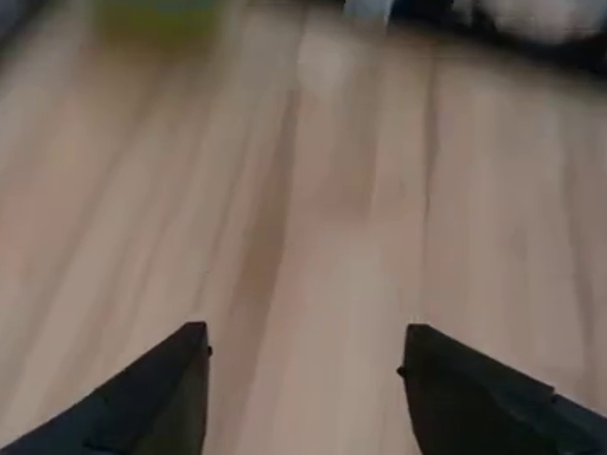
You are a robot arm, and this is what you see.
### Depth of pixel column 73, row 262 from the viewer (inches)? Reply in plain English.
Roughly 15.0 inches.

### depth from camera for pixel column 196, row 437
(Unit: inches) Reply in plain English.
Roughly 3.5 inches from the viewpoint.

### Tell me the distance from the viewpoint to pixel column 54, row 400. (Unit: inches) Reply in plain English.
That's 12.8 inches.

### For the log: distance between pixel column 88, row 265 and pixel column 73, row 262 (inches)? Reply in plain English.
That's roughly 0.4 inches.

